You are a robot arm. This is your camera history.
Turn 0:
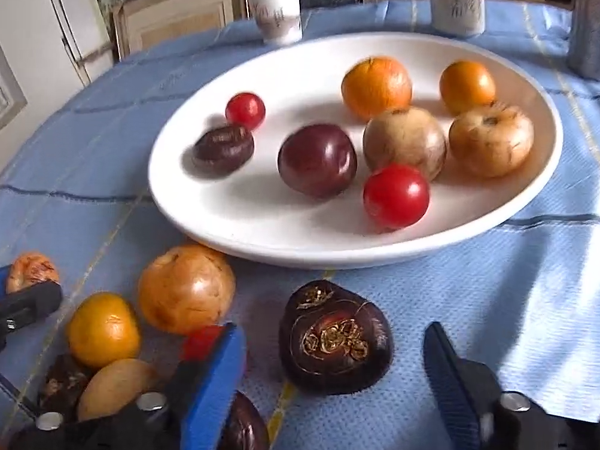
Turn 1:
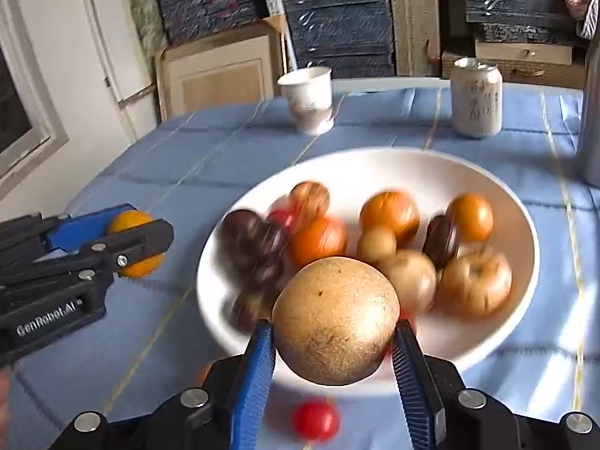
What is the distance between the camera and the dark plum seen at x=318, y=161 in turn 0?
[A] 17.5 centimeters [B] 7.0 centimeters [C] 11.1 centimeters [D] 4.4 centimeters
[A]
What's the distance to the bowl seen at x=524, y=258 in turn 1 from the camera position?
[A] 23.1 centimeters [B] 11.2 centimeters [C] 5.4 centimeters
[A]
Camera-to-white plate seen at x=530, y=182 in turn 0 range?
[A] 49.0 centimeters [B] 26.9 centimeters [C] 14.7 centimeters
[C]
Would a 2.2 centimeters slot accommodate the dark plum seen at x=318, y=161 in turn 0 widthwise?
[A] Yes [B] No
[B]
